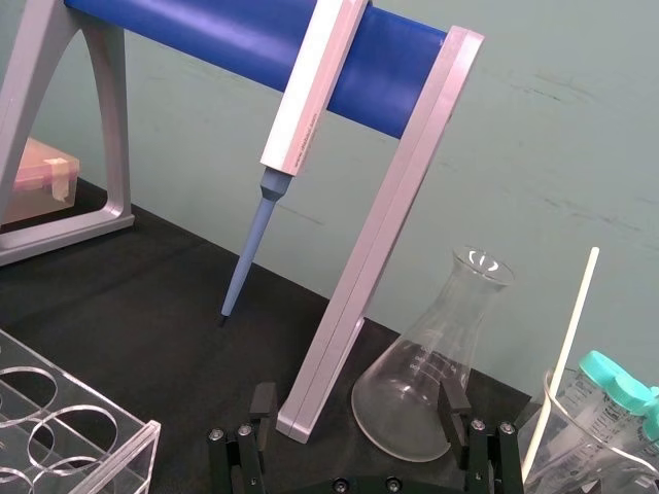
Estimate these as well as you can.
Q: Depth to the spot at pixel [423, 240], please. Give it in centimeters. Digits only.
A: 65.4
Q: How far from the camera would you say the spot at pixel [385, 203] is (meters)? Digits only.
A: 0.245
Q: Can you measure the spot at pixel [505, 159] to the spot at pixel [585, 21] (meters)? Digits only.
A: 0.186
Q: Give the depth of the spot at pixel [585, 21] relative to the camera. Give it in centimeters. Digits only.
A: 50.0
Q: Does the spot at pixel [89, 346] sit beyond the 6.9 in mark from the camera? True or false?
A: True
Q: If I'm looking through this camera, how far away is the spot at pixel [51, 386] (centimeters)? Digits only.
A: 25.3
